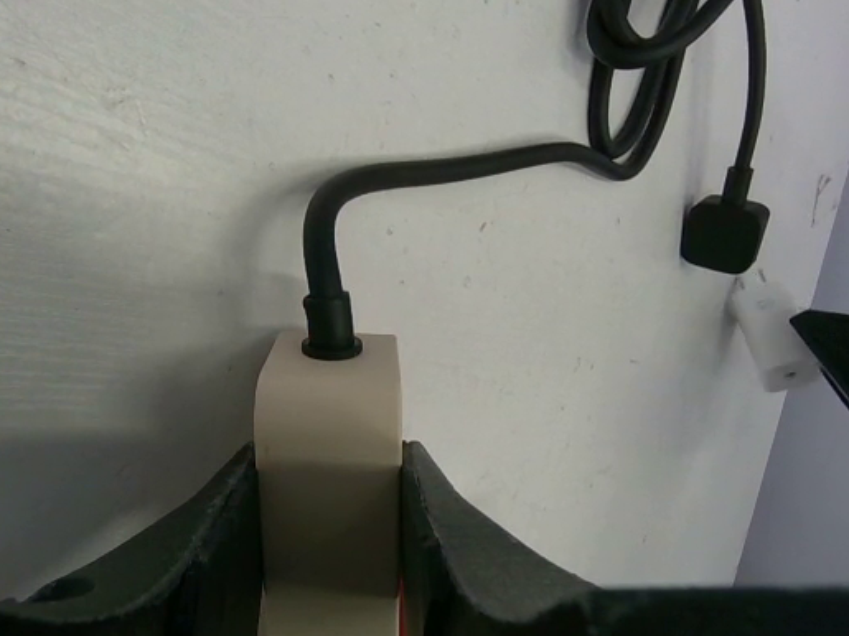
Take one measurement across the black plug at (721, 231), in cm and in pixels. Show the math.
Real size: about 5.2 cm
Edge pixels: (709, 269), (742, 169)
Size in pixels = sqrt((742 - 709)^2 + (269 - 169)^2) = 105 px
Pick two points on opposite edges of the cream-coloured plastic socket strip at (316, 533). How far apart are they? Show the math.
Real size: about 2.7 cm
Edge pixels: (262, 533), (398, 533)
Size in pixels = 398 - 262 = 136 px
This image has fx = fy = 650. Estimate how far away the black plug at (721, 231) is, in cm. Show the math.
Depth = focal length * real size / size in pixels = 650 * 5.2 / 105 = 32.2 cm
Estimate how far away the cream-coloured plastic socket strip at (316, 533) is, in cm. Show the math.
Depth = focal length * real size / size in pixels = 650 * 2.7 / 136 = 12.9 cm
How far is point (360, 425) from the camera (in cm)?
12.0
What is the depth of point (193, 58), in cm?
12.9
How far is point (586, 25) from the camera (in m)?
0.223
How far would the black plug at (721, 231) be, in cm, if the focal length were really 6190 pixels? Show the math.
Depth = focal length * real size / size in pixels = 6190 * 5.2 / 105 = 306.6 cm
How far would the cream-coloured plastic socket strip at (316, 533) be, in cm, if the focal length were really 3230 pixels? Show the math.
Depth = focal length * real size / size in pixels = 3230 * 2.7 / 136 = 64.1 cm
